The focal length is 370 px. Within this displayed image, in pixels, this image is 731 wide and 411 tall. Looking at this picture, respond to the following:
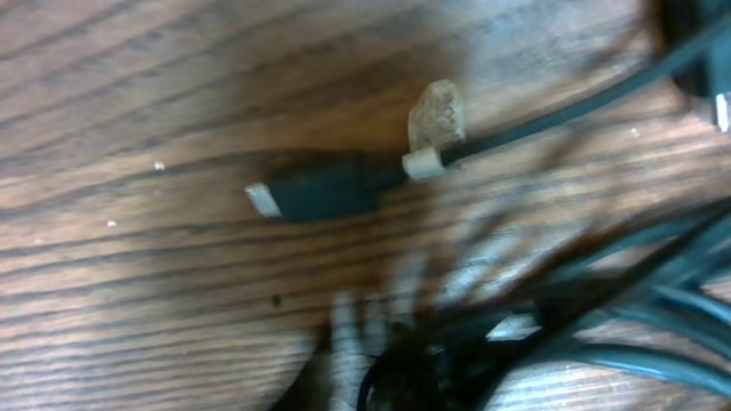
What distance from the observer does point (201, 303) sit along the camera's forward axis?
0.09 metres

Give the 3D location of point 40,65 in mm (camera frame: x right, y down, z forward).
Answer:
(-65, -28, 74)

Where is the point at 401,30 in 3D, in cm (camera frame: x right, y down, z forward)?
(0.7, -3.4, 7.1)

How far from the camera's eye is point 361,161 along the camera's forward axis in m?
0.08

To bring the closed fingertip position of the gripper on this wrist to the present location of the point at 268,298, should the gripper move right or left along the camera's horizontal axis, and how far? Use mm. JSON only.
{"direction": "left", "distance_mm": 23}

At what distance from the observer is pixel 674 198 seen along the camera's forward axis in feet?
0.27

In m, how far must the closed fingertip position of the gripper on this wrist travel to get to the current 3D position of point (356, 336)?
0.002

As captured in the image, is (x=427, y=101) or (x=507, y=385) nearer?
(x=427, y=101)

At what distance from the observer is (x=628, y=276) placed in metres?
0.09

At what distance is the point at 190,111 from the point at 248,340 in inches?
2.35

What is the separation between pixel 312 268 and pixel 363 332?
0.074 ft

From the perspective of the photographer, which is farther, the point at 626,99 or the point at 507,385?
the point at 507,385

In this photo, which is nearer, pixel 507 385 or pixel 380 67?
pixel 380 67

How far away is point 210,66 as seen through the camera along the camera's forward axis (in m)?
0.07

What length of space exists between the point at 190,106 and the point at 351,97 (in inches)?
1.31

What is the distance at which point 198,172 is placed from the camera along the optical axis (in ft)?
0.27

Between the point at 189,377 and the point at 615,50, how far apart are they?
0.13m

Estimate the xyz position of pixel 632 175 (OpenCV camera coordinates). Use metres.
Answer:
(0.058, -0.007, 0.080)

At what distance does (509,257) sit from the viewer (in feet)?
0.29

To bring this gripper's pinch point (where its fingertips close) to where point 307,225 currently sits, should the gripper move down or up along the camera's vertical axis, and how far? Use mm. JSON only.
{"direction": "up", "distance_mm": 29}

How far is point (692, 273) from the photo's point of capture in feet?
0.28

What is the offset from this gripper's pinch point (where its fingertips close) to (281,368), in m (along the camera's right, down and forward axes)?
(-0.022, 0.011, 0.006)

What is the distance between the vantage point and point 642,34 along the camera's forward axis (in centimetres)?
7.0

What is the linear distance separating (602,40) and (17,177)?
12.7 centimetres

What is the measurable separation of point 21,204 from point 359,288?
0.265 feet
